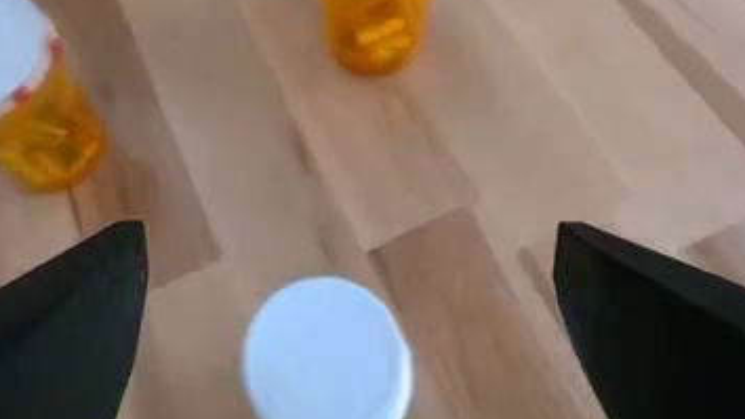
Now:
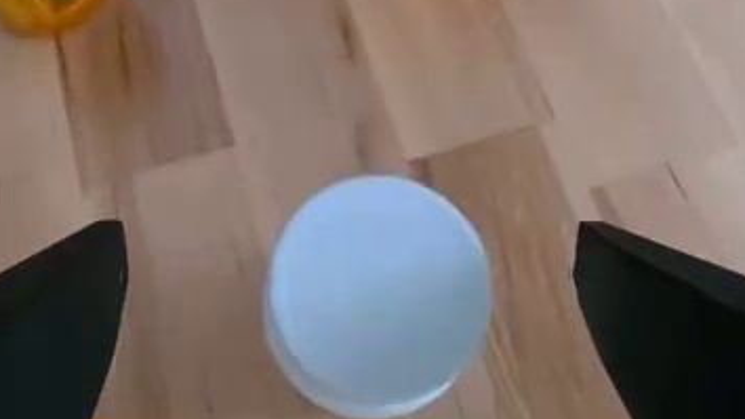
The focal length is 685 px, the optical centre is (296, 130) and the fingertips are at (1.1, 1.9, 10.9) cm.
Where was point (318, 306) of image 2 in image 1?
[281, 379]
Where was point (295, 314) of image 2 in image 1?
[265, 382]
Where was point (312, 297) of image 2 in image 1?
[276, 374]
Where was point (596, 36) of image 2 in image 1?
[505, 123]
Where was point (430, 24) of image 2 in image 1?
[369, 134]
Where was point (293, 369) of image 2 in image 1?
out of view
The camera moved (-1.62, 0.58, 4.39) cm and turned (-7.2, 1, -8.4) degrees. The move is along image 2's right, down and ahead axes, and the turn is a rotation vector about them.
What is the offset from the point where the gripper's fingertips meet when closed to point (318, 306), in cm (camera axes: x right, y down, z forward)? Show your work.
Same point in image 1: (281, 379)
Lens distortion: small
Without the rotation = (281, 379) rotated by (7.2, -1, 8.4) degrees = (241, 280)
Shift in x = 241 - 318 = -77 px
Pixels from centre = 241 - 296 = -55 px
Depth = (focal length * move right - pixels from centre * move ahead) / shift = (685 * (-1.62) - (-55) * 4.39) / (-77) = (-1109.7 - (-241.45)) / (-77) = -868.25 / (-77) = 11.3 cm
Right of the camera = (x - centre x) * depth / focal length = (318 - 296) * 11.3 / 685 = 0.4 cm
Down from the camera = (y - centre y) * depth / focal length = (306 - 130) * 11.3 / 685 = 2.9 cm
From the fingertips = (right, down, depth) - fingertips = (0.4, 2.9, 11.3) - (1.1, 1.9, 10.9) = (-0.7, 1.0, 0.4) cm
Would closing now pinch that exact spot? maybe
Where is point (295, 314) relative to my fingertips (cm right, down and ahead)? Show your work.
Same point in image 1: (265, 382)
Lens distortion: small
Without the rotation = (265, 382) rotated by (7.2, -1, 8.4) degrees = (225, 281)
Shift in x = 225 - 295 = -70 px
Pixels from centre = 225 - 296 = -71 px
Depth = (focal length * move right - pixels from centre * move ahead) / shift = (685 * (-1.62) - (-71) * 4.39) / (-70) = (-1109.7 - (-311.69)) / (-70) = -798.01 / (-70) = 11.4 cm
Right of the camera = (x - centre x) * depth / focal length = (295 - 296) * 11.4 / 685 = 0.0 cm
Down from the camera = (y - centre y) * depth / focal length = (314 - 130) * 11.4 / 685 = 3.1 cm
From the fingertips = (right, down, depth) - fingertips = (0.0, 3.1, 11.4) - (1.1, 1.9, 10.9) = (-1.1, 1.2, 0.5) cm
Would closing now pinch that exact spot? maybe
